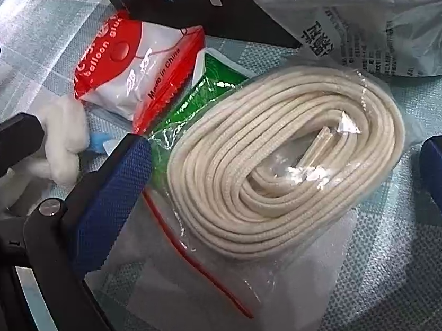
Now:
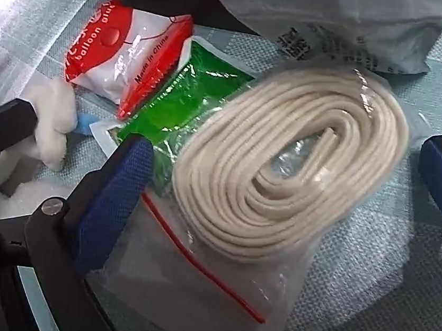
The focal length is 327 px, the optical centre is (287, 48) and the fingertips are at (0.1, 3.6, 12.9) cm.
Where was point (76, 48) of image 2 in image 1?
[84, 64]
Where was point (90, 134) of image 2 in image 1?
[104, 152]
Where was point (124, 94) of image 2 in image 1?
[138, 110]
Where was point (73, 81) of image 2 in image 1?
[82, 98]
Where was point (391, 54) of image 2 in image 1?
[414, 50]
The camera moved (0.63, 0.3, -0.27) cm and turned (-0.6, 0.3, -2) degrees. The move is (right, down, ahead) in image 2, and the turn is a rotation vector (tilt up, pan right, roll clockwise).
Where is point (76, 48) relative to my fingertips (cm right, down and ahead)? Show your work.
Match in image 1: (84, 64)
Lens distortion: too large to triangulate
Estimated depth ≈ 14.7 cm
Right of the camera ≈ -11.2 cm
Down from the camera ≈ 0.0 cm
Offset = (right, down, depth) - fingertips = (-11.2, 0.0, 14.7) - (0.1, 3.6, 12.9) = (-11.3, -3.6, 1.8) cm
If I closed now, would that point be between the fingertips? no
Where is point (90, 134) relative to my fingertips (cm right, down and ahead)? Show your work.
Match in image 1: (104, 152)
Lens distortion: too large to triangulate
Estimated depth ≈ 13.0 cm
Right of the camera ≈ -9.3 cm
Down from the camera ≈ 4.1 cm
Offset = (right, down, depth) - fingertips = (-9.3, 4.1, 13.0) - (0.1, 3.6, 12.9) = (-9.4, 0.5, 0.1) cm
If I closed now, would that point be between the fingertips? no
